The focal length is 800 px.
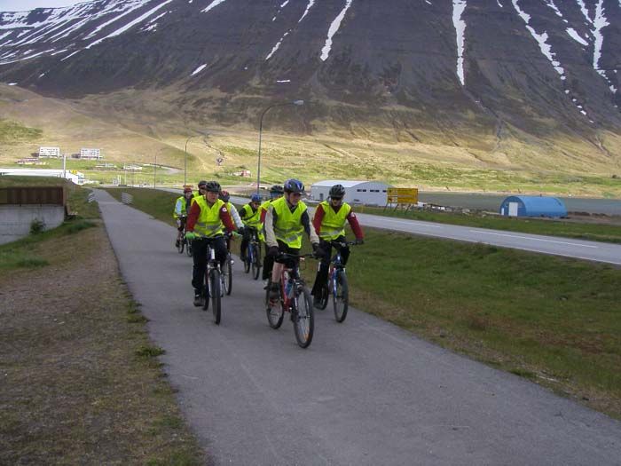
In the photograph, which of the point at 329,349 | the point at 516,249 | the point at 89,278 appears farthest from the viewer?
the point at 516,249

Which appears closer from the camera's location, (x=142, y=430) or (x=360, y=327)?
(x=142, y=430)

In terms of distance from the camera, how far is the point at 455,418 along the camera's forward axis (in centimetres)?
650

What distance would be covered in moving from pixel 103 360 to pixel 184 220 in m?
12.4

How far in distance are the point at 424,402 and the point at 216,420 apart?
185cm

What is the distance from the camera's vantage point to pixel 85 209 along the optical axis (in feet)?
172

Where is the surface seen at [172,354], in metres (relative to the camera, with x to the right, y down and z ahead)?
(-1.52, 1.34, 8.82)

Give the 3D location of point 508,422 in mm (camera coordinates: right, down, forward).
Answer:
(1602, 1534, 6445)

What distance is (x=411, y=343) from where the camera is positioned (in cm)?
992

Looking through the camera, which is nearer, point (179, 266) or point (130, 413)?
point (130, 413)

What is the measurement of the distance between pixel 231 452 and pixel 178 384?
1.97 meters

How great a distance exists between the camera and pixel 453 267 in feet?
67.6

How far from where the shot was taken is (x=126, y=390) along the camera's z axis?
23.6 ft

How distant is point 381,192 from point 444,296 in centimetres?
5992

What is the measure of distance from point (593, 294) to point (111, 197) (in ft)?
219

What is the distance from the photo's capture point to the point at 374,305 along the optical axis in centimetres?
1376

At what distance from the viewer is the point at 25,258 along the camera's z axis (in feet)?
84.7

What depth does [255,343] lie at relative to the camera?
31.4 ft

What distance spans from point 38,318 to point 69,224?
2874cm

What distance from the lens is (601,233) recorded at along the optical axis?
108 ft

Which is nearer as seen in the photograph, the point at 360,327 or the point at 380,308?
the point at 360,327

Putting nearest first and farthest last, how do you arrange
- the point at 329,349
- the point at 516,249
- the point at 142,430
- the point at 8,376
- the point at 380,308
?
the point at 142,430, the point at 8,376, the point at 329,349, the point at 380,308, the point at 516,249

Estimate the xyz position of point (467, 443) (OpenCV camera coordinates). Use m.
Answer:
(1.16, 1.55, 5.88)
